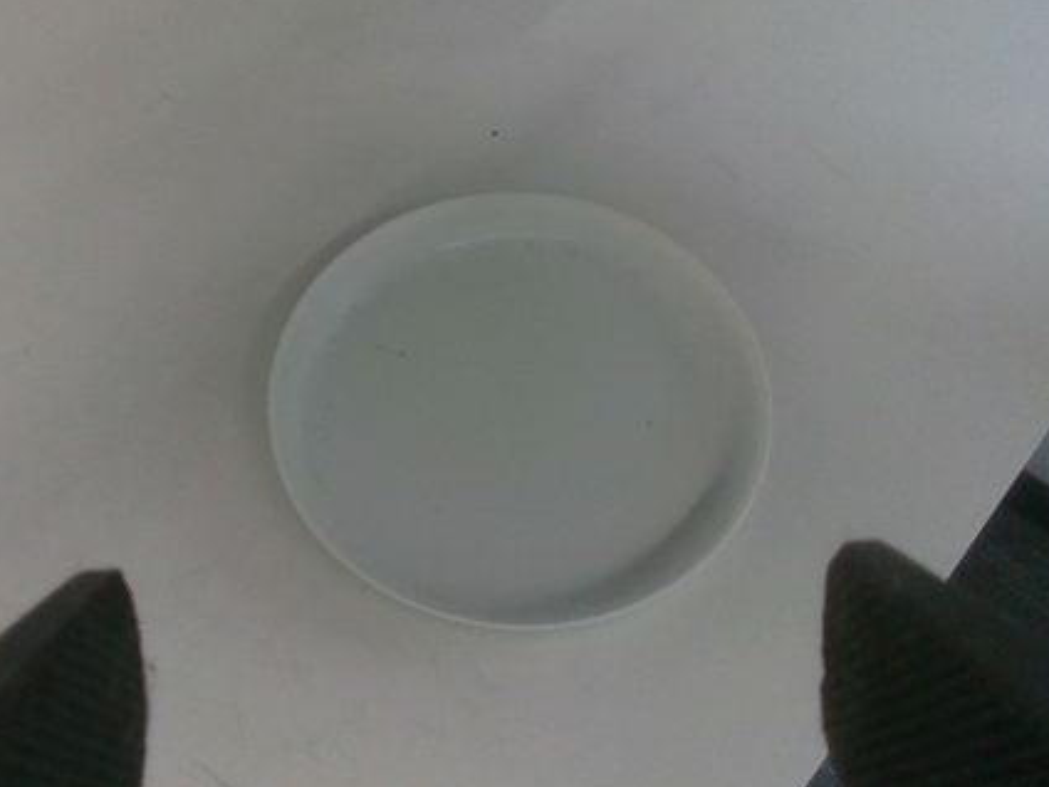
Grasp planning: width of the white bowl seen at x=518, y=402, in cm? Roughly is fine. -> 19
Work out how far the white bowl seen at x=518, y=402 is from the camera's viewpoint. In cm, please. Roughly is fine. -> 44
